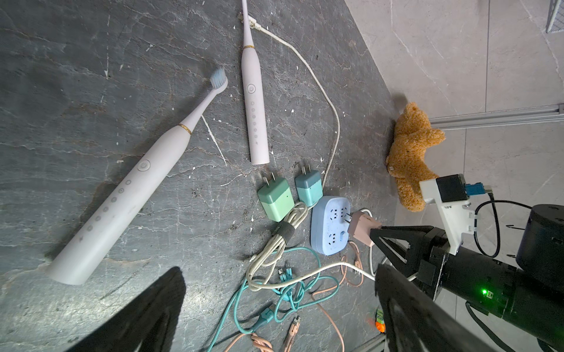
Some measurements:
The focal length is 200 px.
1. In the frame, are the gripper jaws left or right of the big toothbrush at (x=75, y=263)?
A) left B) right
B
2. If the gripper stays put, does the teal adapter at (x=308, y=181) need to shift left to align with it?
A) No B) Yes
B
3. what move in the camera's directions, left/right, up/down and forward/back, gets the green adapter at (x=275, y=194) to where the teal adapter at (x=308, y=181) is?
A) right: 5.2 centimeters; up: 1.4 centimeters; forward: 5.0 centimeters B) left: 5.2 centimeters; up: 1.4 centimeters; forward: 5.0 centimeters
A
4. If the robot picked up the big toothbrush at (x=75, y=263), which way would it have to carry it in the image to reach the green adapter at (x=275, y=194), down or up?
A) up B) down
A
